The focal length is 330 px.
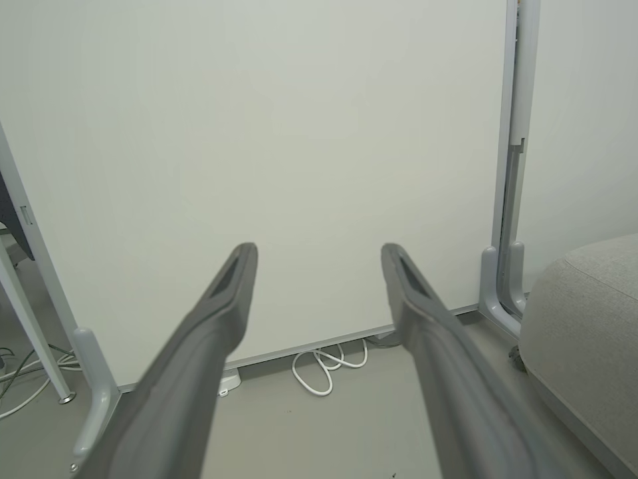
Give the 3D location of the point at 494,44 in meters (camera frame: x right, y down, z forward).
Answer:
(0.361, -0.402, 0.636)

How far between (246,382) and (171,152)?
0.571 meters

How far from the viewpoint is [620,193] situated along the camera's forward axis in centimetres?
82.2

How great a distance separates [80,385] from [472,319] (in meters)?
1.104

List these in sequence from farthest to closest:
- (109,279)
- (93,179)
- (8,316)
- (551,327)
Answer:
(8,316)
(109,279)
(93,179)
(551,327)

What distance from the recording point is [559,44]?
25.63 inches

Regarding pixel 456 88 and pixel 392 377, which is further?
pixel 392 377

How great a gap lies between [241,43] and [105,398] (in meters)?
0.782

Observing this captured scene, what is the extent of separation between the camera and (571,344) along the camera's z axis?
0.489 metres

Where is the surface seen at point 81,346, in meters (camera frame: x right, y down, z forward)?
(-0.498, 0.226, 0.691)

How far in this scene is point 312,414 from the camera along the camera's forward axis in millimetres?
713

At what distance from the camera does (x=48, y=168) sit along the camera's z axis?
1.890ft

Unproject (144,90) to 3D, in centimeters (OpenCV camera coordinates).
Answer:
(-30.2, -25.8, 56.0)

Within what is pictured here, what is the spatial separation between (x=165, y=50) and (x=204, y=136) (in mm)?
152

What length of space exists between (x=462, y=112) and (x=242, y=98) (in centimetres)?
45.6

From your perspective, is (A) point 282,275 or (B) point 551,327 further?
(A) point 282,275

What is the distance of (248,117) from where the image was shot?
605 millimetres

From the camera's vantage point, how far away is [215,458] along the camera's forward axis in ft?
2.076

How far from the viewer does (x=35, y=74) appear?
52.3 cm

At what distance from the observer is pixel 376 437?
644 millimetres

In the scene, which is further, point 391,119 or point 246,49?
point 391,119

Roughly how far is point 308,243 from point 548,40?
672mm

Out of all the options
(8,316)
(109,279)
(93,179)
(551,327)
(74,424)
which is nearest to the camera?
(551,327)
